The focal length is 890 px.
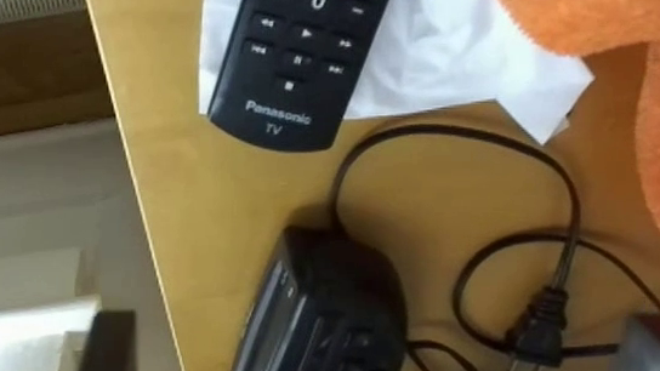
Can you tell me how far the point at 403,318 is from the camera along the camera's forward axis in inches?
14.89

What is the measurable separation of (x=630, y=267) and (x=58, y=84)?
88.2 centimetres

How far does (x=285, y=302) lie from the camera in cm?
35.6

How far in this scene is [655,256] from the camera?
42.3cm

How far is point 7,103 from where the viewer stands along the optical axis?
1136 millimetres

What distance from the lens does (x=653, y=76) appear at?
1.163 feet

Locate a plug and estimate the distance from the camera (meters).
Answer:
[539, 326], 0.413 meters

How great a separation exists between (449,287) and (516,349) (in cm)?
4.3

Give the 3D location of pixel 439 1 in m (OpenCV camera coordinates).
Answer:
(0.038, -0.065, 0.331)

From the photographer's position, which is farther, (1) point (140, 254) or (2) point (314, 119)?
(1) point (140, 254)

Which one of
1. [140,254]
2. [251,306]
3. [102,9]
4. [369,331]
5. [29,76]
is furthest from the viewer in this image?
[29,76]

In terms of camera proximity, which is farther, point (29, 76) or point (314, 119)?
point (29, 76)

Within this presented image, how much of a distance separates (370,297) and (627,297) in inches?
5.66

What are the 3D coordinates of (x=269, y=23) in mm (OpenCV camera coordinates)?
(-22, -56, 313)

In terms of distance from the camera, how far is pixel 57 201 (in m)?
0.993

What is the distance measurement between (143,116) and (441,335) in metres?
0.176

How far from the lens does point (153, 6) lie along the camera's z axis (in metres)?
0.326

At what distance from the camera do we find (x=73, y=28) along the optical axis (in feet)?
3.655
